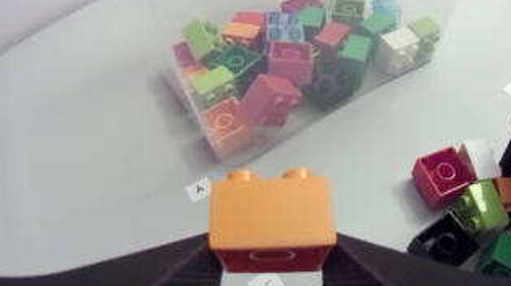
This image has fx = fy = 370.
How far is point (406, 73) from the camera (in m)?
0.31
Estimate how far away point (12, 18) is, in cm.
40.7
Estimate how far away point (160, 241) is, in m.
0.23
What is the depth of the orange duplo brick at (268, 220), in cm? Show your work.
Actual span ≈ 3.1 cm
Edge pixels: (209, 220), (332, 220)
Apparent span = 332 − 209 = 123 px
Depth = focal length × actual span / apparent span = 370 × 3.1 / 123 = 9.3 cm
